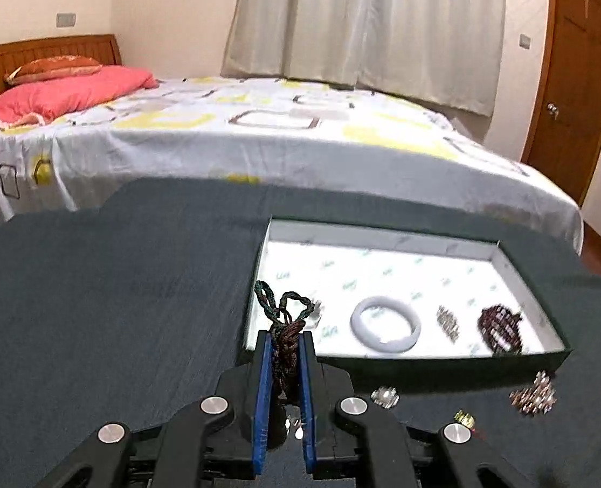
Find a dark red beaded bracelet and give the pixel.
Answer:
(499, 330)

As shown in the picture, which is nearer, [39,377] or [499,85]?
[39,377]

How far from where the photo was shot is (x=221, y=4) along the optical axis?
5.321 feet

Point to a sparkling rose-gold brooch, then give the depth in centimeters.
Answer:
(533, 395), 22.6 centimeters

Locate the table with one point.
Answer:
(69, 316)

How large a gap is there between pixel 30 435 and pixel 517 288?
534 millimetres

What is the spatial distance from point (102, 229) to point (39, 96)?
956 mm

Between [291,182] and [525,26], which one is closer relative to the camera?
[291,182]

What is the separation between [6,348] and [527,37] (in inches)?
104.83

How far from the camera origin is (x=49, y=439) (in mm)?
161

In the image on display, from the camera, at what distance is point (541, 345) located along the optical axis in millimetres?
294

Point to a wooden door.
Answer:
[573, 74]

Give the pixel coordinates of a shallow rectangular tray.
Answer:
(403, 369)

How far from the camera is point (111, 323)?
0.271m

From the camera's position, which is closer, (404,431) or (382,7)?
(404,431)

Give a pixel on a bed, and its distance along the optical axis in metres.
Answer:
[230,139], 0.640 metres

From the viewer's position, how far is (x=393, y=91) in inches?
69.22

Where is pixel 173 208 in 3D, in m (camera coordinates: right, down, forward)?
(-0.197, -0.057, 0.491)

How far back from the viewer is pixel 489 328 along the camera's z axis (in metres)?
0.305

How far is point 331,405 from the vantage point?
2.99 inches

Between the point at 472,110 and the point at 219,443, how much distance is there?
7.254 feet

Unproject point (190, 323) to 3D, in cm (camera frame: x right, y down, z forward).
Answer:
(-10.1, 7.3, 28.7)

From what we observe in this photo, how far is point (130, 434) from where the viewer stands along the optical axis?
57mm
